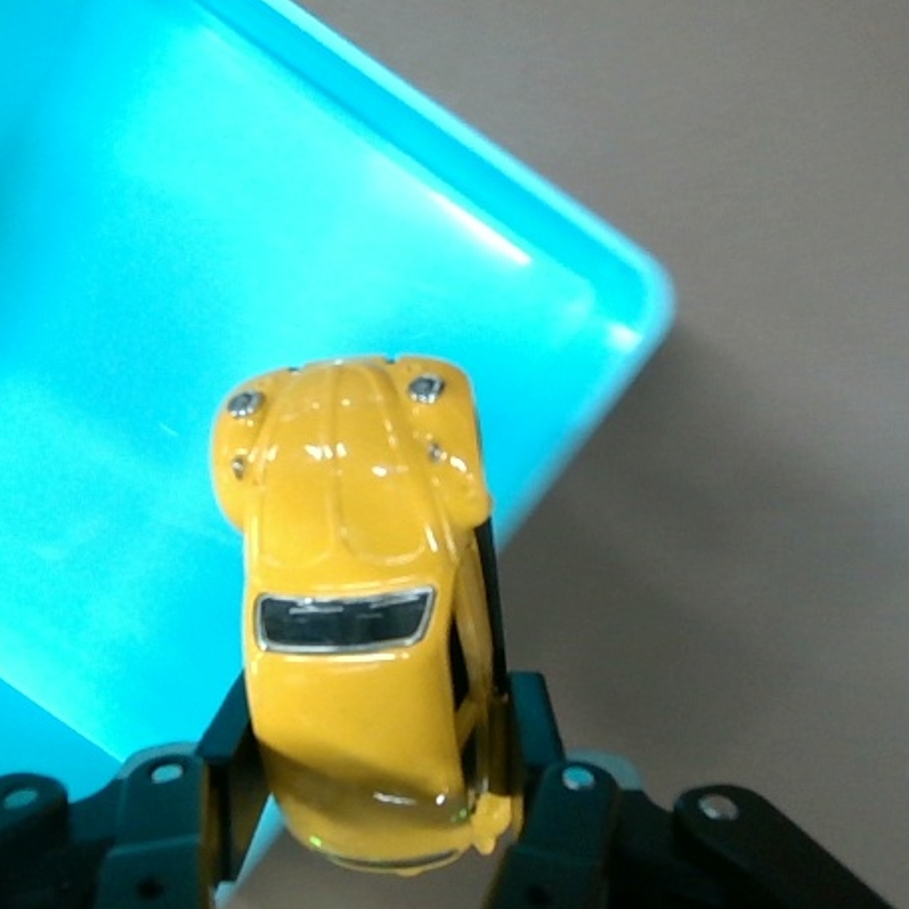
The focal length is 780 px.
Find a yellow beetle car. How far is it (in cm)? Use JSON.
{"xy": [347, 463], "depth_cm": 12.5}
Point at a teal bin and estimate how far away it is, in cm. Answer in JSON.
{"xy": [112, 190], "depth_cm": 30.1}
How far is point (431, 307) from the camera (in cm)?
29.5
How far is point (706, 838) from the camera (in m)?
0.102
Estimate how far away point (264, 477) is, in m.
0.126
